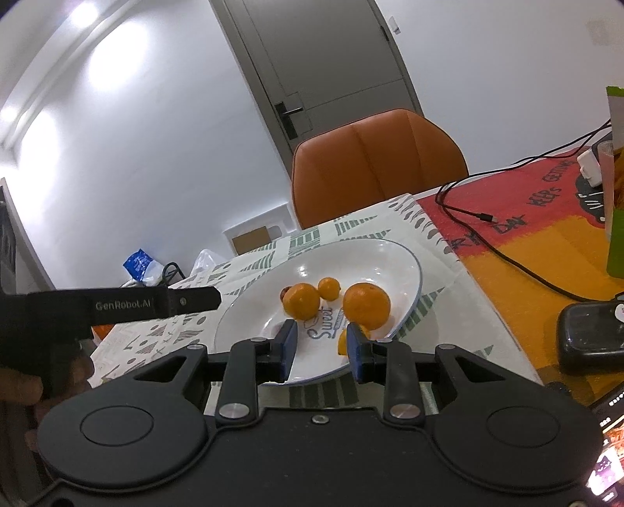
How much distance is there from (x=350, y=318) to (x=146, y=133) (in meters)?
1.95

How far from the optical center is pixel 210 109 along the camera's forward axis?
1.50m

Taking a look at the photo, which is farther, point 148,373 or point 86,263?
point 86,263

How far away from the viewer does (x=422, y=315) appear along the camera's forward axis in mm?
239

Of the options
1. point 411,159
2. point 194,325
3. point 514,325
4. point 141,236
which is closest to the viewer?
point 514,325

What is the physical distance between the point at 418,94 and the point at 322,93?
561 mm

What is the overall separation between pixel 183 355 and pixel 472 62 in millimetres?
1178

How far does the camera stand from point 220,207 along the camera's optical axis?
1770mm

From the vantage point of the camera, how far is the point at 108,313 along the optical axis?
0.11 metres

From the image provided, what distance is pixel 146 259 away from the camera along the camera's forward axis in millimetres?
1845

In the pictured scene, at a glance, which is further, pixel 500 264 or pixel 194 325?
pixel 194 325

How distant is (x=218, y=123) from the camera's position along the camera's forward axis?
1545mm

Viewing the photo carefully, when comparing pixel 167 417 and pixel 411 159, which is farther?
pixel 411 159

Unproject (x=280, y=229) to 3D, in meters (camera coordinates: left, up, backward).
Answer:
(0.255, 0.178, -1.802)

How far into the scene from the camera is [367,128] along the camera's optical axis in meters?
0.77

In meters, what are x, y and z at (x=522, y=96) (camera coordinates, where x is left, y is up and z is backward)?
(-0.607, 0.486, -0.619)

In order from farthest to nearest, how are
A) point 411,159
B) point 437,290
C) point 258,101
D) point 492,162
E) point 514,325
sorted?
point 258,101 > point 492,162 > point 411,159 > point 437,290 > point 514,325

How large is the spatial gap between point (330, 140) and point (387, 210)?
1.247ft

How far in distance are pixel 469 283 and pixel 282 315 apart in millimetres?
199

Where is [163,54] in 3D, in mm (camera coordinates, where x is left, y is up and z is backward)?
(1002, 1291, -1312)

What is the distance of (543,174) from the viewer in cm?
38.0

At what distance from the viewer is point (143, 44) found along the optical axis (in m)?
1.25

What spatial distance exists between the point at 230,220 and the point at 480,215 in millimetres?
1679
